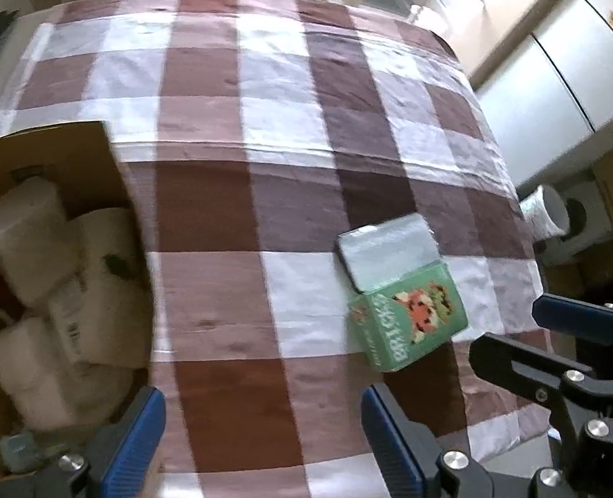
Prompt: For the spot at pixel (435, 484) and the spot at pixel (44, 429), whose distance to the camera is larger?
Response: The spot at pixel (44, 429).

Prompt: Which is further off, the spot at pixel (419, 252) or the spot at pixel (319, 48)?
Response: The spot at pixel (319, 48).

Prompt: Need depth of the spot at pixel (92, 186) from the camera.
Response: 23.7 cm.

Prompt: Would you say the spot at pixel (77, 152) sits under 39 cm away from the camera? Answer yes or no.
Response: Yes.

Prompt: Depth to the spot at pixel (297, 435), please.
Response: 30.5 cm.

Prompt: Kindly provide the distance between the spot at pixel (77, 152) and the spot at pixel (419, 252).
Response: 36.2 cm.

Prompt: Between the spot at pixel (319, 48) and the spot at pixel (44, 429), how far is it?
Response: 60.5 cm.

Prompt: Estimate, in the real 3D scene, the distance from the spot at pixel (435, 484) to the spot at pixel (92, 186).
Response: 28.1 cm.

